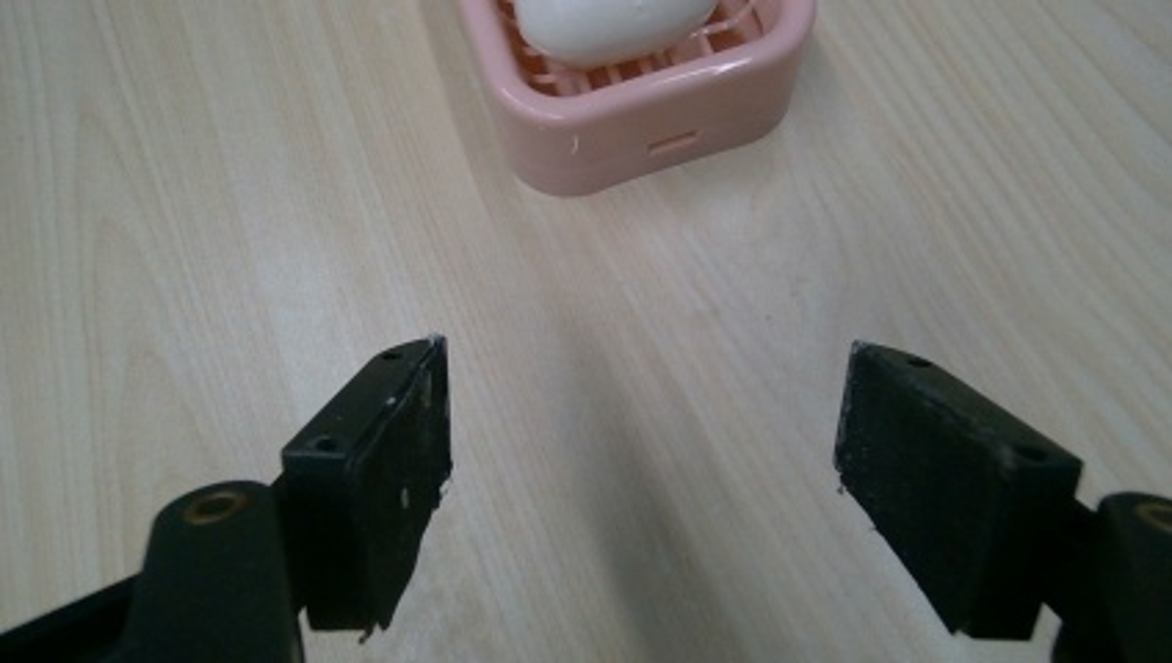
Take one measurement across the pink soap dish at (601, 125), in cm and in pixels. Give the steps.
Real size ≈ 7.9 cm
Edges: (490, 98), (789, 98)
Size in the image = 789 - 490 = 299 px
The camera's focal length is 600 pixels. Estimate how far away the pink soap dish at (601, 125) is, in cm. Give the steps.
Distance from the camera = focal length × real size / size in the image = 600 × 7.9 / 299 = 15.9 cm
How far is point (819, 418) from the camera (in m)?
0.15
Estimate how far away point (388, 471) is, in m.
0.07
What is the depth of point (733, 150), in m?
0.17
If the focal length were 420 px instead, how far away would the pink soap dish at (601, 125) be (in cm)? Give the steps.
Distance from the camera = focal length × real size / size in the image = 420 × 7.9 / 299 = 11.1 cm
